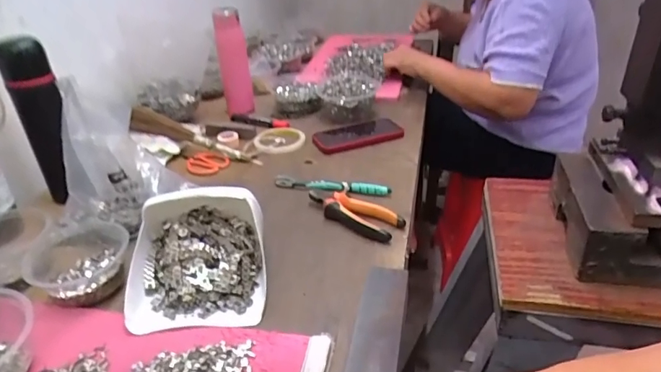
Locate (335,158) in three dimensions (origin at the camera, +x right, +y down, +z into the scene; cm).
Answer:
(1.0, -4.9, 85.2)

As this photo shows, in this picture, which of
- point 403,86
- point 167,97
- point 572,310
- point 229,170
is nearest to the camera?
point 572,310

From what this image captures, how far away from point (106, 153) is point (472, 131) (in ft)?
2.823

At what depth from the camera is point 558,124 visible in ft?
3.666

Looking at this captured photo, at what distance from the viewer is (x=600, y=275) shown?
1.920 feet

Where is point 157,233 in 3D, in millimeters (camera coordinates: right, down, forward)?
(-222, 61, 607)

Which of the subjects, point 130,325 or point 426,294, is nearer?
point 130,325

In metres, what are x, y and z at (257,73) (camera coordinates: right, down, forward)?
(-0.174, -0.266, 1.122)

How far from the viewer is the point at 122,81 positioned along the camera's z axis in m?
0.976

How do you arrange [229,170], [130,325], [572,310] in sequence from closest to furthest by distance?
1. [130,325]
2. [572,310]
3. [229,170]

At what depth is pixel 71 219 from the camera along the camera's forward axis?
669 mm

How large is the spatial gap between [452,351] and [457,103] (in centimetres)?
56.5

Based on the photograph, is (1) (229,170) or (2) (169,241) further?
(1) (229,170)

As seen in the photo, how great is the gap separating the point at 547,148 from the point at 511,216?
543 millimetres

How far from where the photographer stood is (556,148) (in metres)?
1.198

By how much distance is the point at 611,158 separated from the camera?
25.84 inches

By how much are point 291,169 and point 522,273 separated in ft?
1.370

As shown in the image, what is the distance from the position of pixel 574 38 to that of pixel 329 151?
621 mm

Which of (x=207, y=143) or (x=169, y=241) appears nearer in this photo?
(x=169, y=241)

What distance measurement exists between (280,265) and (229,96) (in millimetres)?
587

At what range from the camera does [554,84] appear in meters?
1.038

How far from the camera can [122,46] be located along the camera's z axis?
36.52 inches

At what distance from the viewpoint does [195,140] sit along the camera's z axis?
87.1cm
